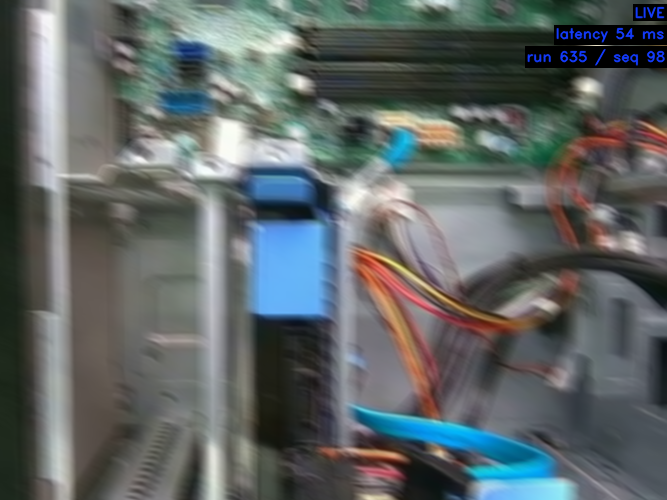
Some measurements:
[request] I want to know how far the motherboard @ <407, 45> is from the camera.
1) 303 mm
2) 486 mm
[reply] 1
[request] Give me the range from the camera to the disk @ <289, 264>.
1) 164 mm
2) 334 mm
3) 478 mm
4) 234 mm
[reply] 1
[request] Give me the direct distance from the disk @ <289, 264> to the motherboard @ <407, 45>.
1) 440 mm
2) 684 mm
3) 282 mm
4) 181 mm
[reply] 4
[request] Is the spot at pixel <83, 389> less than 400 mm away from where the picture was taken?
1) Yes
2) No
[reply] 1
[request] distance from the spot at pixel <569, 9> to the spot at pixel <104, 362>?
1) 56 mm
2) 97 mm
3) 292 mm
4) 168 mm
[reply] 3
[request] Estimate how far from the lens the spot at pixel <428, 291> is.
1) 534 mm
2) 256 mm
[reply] 2
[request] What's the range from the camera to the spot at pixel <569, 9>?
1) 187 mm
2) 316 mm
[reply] 2
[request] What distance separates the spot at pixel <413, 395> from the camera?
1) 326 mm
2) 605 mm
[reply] 1
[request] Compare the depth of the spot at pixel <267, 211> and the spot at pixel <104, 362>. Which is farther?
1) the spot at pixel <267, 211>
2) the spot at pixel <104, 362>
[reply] 2
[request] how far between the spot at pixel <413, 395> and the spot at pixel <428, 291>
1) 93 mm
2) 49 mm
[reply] 1
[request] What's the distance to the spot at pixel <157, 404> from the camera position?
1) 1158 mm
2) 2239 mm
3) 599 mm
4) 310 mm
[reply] 4
